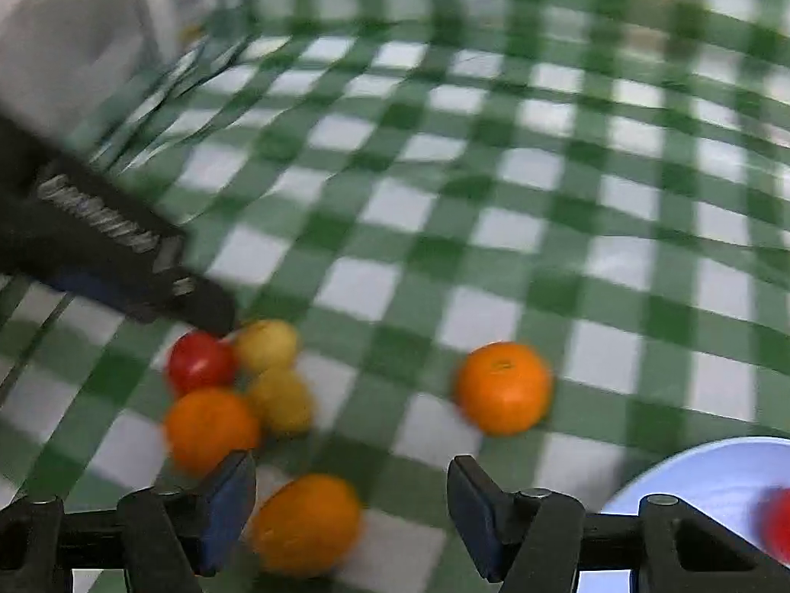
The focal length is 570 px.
If some code reports x(the yellow fruit at pixel column 278, row 397) > x(the small orange fruit at pixel column 502, row 390) for this photo, which way across the image, left or right, does its x-axis run?

Left.

To look directly at the red cherry tomato at pixel column 202, row 362, should a person facing the camera head-on turn right or left?

Right.

If you counted objects on each side of the photo's vertical midline, which side's count, right or left, would leave out the red cherry tomato at pixel column 202, row 362?

Right.

From the camera's view, to catch the yellow fruit at pixel column 278, row 397 before it topples sideways into the small orange fruit at pixel column 502, row 390, put the support on its left or right side?

Right.

